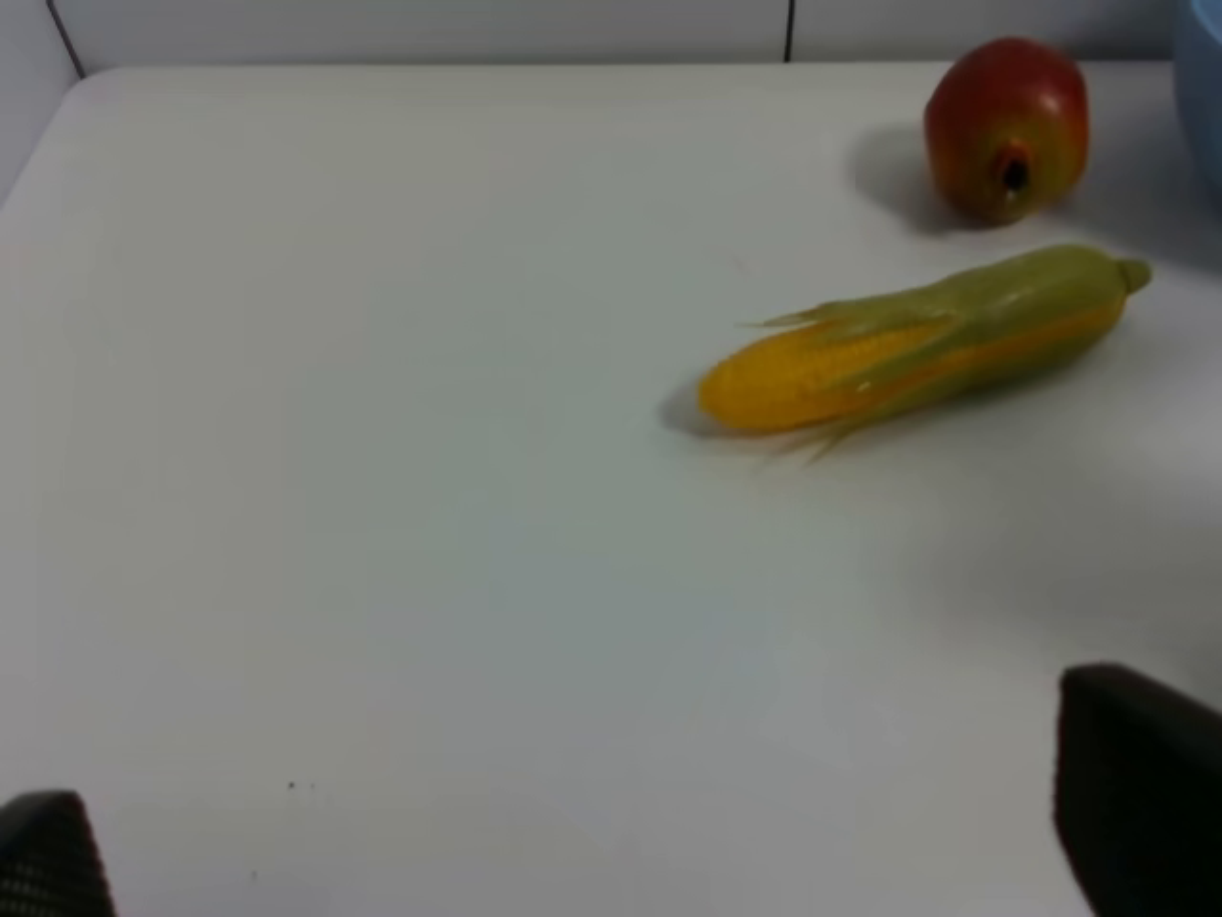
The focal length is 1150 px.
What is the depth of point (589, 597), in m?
0.39
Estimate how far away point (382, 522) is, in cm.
41.5
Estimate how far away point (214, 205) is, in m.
0.54
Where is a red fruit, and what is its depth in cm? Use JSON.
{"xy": [1007, 123], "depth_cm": 46.7}
